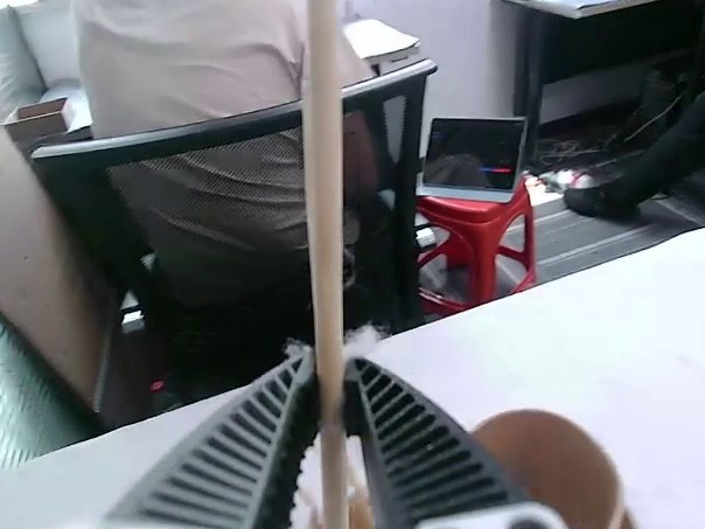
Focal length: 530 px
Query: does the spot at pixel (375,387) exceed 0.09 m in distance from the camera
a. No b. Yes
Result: b
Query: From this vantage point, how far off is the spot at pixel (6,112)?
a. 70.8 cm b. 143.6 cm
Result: b
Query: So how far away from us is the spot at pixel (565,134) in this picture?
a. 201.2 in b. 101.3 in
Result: b
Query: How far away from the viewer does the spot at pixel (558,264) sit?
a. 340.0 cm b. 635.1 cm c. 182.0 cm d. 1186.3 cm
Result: c
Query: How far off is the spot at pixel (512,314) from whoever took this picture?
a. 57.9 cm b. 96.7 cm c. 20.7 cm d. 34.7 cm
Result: a
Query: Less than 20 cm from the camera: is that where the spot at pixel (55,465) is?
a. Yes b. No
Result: b
